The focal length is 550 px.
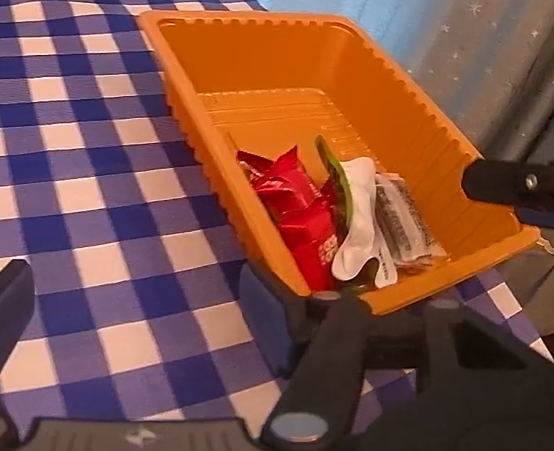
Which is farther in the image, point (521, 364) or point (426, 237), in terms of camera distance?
point (426, 237)

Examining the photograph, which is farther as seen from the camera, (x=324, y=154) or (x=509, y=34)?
(x=509, y=34)

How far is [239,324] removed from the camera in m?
0.315

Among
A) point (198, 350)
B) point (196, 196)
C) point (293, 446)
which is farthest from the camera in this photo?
point (196, 196)

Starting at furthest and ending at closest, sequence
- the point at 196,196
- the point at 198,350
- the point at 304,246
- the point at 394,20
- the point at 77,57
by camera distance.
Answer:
the point at 394,20, the point at 77,57, the point at 196,196, the point at 304,246, the point at 198,350

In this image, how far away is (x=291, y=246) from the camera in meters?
0.320

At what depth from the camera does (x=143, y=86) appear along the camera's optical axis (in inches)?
16.64

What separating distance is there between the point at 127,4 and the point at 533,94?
1.060 meters

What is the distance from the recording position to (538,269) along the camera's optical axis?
1240mm

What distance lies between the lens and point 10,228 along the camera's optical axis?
29.6 centimetres

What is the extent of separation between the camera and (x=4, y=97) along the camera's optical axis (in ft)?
1.179

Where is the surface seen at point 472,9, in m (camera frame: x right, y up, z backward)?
(0.461, 0.453, -1.108)

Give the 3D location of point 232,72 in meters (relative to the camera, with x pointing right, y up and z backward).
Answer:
(-0.035, 0.127, -0.444)

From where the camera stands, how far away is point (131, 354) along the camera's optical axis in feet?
0.912

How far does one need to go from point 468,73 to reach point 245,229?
1.048 m

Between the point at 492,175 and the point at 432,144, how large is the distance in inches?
7.67

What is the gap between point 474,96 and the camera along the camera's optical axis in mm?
1222

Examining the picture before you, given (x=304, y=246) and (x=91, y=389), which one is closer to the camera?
(x=91, y=389)

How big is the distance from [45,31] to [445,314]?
437 millimetres

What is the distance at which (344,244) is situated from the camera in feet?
1.085

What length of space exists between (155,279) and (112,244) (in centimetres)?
3.4

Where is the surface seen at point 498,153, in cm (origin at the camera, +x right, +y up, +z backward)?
(57.8, 15.9, -132.1)

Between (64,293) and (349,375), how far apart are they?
24.1 centimetres
